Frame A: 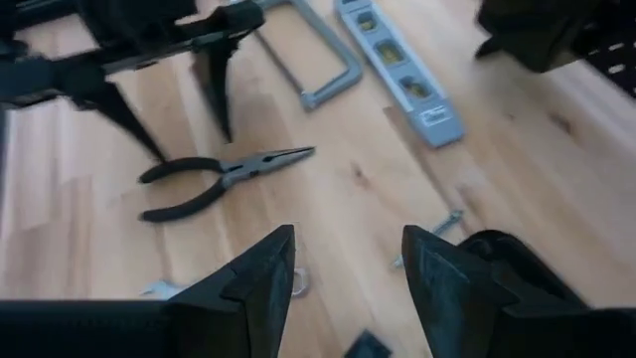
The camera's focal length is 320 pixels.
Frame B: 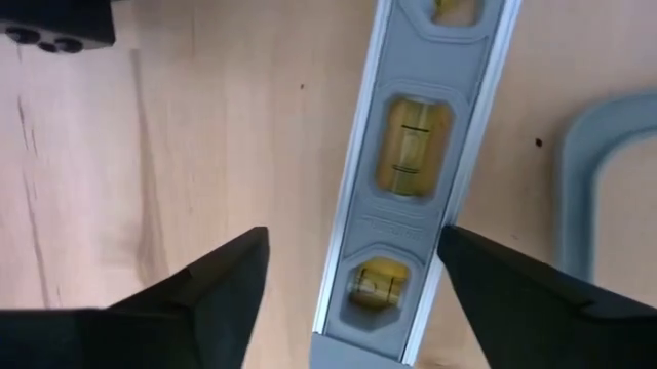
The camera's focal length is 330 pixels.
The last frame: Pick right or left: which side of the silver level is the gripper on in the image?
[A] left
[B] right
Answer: [A] left
